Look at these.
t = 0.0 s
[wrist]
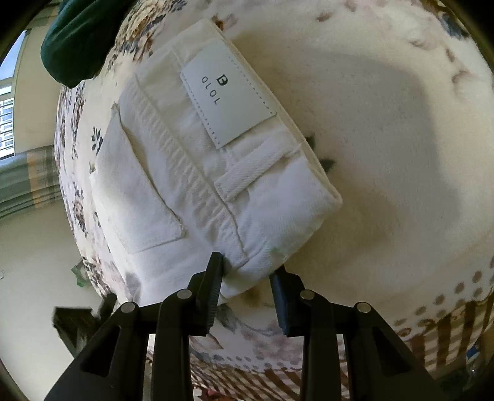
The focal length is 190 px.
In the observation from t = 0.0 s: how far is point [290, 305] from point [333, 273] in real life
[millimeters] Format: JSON {"estimate_mm": 85}
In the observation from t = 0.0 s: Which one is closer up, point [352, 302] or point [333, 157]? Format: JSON {"estimate": "point [333, 157]"}
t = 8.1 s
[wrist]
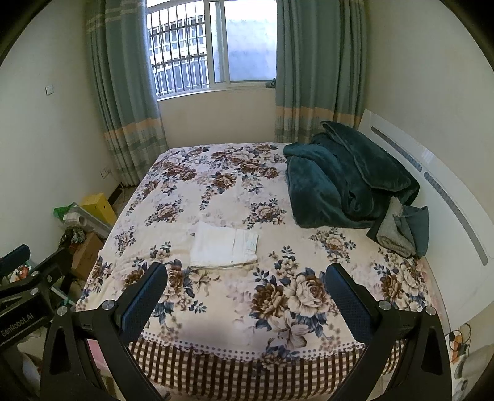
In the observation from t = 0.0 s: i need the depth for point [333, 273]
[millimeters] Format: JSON {"estimate_mm": 135}
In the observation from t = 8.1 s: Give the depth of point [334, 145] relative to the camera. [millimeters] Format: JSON {"estimate_mm": 1051}
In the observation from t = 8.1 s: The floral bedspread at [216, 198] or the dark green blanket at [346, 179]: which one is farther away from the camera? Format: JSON {"estimate": "floral bedspread"}
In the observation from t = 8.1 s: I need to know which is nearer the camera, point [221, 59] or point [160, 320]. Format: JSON {"estimate": "point [160, 320]"}
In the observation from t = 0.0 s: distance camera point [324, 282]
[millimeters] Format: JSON {"estimate_mm": 141}
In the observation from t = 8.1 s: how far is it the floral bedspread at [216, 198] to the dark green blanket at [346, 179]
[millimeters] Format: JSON {"estimate_mm": 733}
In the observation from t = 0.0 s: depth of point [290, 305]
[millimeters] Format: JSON {"estimate_mm": 69}
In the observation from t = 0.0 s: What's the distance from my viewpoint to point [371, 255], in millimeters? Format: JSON {"estimate_mm": 117}
